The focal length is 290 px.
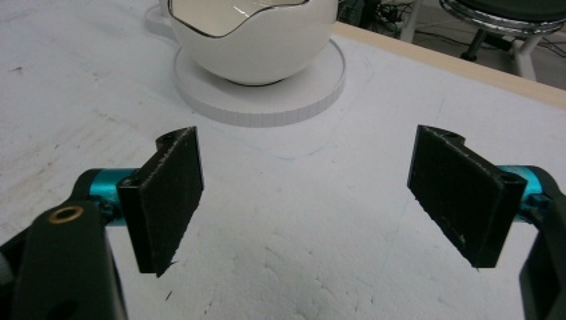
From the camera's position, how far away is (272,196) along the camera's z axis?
0.198 meters

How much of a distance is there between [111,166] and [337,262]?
17.0 centimetres

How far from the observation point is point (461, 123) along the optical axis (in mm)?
255

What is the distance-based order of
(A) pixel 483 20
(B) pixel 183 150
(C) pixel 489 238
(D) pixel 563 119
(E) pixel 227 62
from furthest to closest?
(A) pixel 483 20, (D) pixel 563 119, (E) pixel 227 62, (B) pixel 183 150, (C) pixel 489 238

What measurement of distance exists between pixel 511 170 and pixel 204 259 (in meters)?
0.151

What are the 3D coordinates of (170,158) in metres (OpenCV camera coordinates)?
(-0.033, 0.000, 0.086)

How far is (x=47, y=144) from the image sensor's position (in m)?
0.220

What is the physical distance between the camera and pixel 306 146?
0.229m

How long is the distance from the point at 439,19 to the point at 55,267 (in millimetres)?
2324

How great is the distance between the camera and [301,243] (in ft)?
0.581

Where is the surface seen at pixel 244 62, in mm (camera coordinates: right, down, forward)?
(-27, -70, 208)

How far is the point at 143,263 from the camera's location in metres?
0.075

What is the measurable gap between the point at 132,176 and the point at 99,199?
0.039 feet

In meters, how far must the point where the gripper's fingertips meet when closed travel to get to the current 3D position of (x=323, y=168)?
0.105

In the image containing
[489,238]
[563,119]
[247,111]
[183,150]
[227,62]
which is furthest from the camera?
[563,119]

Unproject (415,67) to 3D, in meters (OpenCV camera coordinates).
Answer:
(0.143, -0.099, 0.310)

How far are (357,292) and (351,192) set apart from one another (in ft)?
0.218

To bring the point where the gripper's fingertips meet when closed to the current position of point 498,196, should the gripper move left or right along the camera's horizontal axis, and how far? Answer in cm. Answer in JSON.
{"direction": "right", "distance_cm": 4.5}

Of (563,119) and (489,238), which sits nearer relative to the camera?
(489,238)

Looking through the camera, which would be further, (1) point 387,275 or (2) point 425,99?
(2) point 425,99

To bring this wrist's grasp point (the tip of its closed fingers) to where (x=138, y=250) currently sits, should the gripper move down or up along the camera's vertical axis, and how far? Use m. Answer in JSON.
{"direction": "down", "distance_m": 0.017}

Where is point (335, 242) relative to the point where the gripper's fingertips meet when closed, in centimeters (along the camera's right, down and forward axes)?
(2.4, 4.4, 6.6)

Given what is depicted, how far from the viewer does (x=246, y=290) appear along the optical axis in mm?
159

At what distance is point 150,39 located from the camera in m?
0.326

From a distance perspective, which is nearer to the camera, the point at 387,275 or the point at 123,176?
the point at 123,176

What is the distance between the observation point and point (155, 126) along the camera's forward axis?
237 mm

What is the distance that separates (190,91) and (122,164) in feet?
0.269
